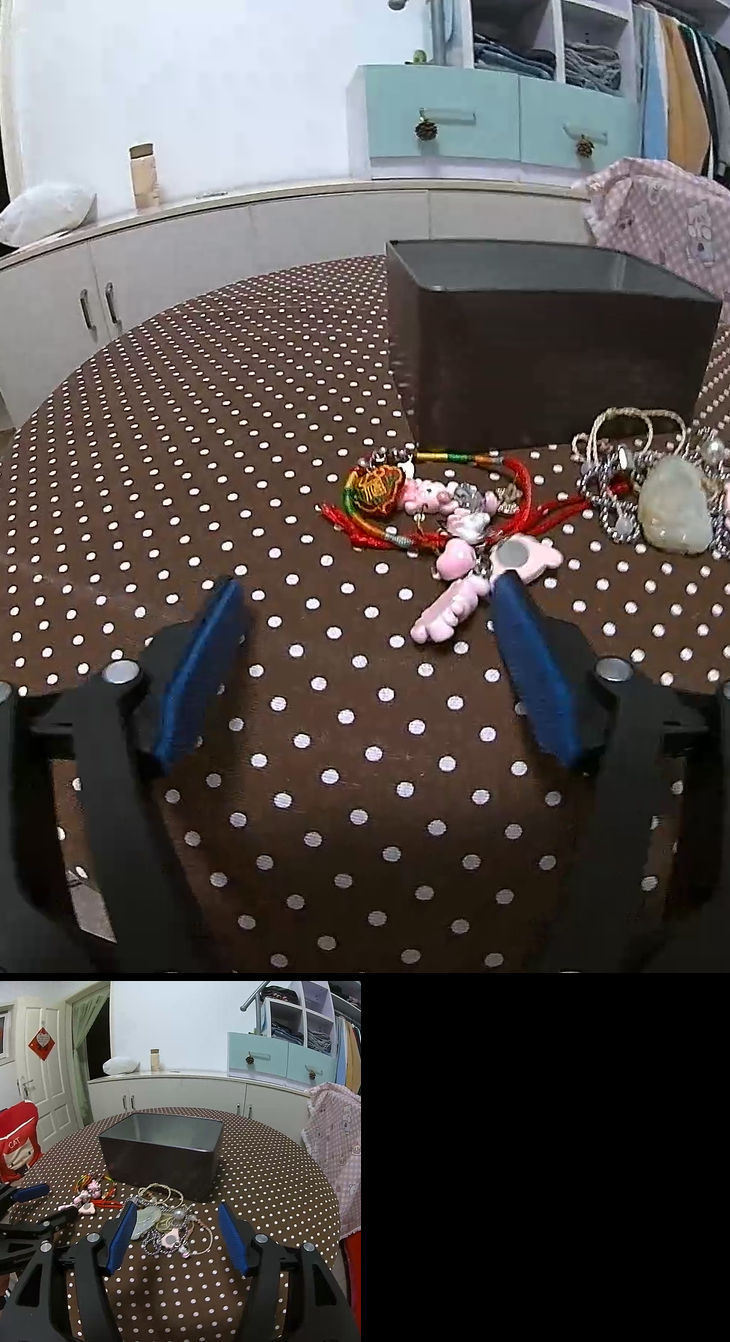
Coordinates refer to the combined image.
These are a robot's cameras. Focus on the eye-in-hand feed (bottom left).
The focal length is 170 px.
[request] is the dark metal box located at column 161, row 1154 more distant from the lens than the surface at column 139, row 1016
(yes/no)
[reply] no
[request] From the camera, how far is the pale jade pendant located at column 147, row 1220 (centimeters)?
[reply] I'd estimate 16.0 cm.
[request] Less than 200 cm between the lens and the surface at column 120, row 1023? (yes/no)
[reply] yes
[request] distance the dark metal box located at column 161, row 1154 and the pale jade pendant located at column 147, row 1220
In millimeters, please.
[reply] About 68 mm, straight-line.
